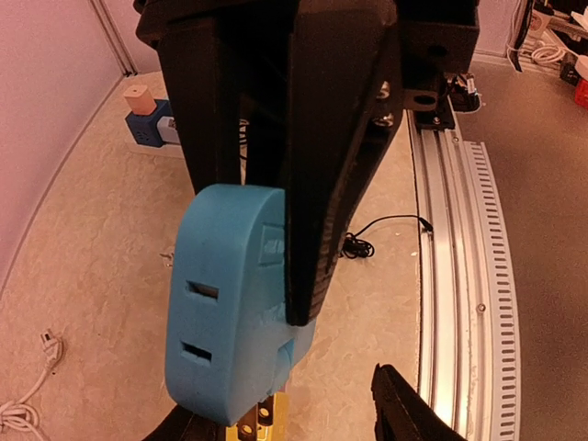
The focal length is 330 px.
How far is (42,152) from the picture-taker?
21.83 inches

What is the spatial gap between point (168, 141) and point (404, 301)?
1.414 feet

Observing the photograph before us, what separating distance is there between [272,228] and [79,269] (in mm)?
509

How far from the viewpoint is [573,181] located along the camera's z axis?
407mm

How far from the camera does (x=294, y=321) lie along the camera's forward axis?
82 millimetres

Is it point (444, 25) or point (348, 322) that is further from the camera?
point (348, 322)

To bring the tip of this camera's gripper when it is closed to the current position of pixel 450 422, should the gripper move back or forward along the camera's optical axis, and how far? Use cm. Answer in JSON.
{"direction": "forward", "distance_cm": 18.2}

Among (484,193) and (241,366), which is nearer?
(241,366)

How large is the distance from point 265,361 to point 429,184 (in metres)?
0.428

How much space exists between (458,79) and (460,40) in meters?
0.605

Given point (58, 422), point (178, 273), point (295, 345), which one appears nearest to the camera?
point (178, 273)

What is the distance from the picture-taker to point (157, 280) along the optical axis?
1.352 feet

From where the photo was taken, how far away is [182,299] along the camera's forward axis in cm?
6.0

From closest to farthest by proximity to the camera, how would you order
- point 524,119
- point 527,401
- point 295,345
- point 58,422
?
1. point 295,345
2. point 527,401
3. point 58,422
4. point 524,119

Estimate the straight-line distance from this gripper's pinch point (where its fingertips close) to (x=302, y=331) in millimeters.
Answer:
17

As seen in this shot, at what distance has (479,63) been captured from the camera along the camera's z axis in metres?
0.592

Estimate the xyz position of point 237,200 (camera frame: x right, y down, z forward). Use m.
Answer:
(-0.011, -0.004, 0.062)

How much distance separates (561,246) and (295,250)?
47.6cm

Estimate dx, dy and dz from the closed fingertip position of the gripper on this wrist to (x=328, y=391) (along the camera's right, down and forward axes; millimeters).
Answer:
(35, 133, 222)

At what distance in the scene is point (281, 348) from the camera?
0.083 metres

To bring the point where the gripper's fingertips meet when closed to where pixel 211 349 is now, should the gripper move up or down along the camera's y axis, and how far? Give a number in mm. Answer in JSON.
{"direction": "up", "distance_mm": 26}

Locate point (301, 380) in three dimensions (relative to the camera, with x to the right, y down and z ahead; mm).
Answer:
(8, 174, 327)

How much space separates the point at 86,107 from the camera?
0.672 metres

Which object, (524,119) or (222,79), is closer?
(222,79)

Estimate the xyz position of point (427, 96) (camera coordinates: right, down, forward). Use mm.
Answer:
(45, -42, 98)

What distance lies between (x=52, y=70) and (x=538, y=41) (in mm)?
1208

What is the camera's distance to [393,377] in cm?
8.1
